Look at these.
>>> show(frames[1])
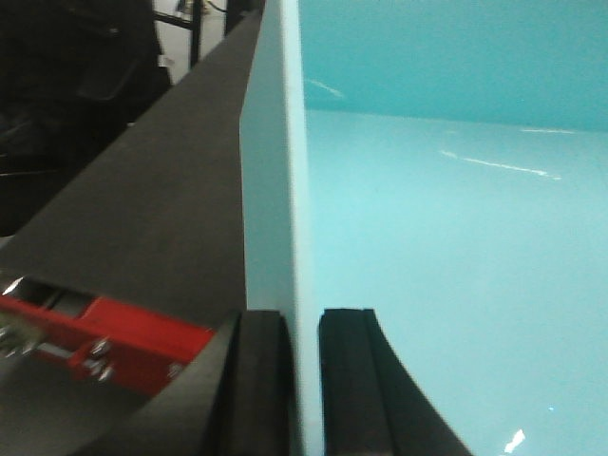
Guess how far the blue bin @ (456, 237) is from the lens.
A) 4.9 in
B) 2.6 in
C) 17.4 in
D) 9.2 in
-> D
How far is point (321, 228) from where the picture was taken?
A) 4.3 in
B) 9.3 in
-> B
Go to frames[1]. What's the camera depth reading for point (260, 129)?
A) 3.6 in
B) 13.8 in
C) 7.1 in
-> C
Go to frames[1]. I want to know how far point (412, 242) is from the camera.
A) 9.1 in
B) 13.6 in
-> A
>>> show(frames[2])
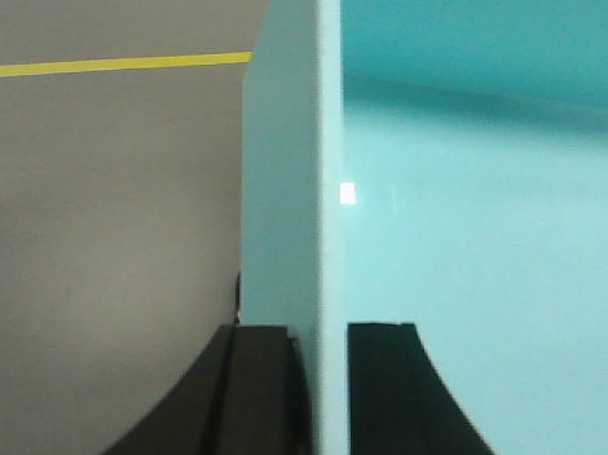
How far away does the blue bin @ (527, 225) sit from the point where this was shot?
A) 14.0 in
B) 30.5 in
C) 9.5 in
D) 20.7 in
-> C
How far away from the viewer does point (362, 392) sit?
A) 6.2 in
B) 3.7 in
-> B
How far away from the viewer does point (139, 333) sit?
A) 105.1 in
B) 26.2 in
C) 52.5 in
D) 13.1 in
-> C
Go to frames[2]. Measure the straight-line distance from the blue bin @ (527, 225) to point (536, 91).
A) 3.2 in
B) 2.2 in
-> B
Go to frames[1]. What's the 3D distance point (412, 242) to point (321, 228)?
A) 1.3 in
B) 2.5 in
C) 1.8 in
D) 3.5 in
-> C
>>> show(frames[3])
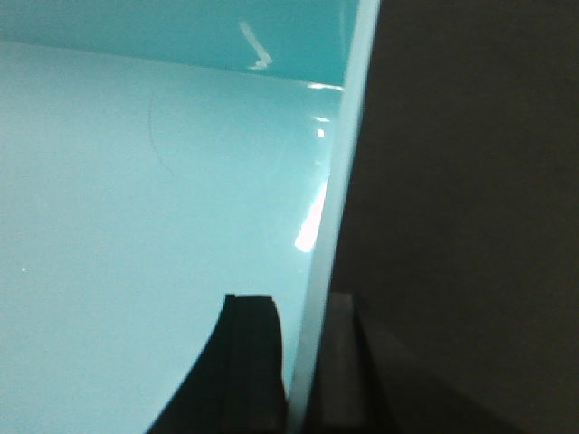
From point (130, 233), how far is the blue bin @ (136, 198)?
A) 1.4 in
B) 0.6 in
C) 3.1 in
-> B
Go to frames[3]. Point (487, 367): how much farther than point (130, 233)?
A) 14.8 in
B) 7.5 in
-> B
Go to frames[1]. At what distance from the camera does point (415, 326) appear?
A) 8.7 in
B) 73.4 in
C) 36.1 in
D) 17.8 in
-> A
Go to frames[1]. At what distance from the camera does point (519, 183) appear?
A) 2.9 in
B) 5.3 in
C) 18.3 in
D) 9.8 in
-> D
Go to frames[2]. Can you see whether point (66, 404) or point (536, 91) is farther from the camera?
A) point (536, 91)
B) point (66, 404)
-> B
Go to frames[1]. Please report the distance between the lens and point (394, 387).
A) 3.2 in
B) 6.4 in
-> A
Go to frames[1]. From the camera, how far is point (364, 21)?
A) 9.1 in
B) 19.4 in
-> A
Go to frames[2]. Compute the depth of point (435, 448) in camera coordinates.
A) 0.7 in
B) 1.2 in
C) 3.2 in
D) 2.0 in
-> C
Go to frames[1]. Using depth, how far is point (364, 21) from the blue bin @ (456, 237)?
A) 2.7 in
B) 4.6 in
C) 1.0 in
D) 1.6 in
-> B
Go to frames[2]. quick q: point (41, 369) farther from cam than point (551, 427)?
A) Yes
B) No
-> A
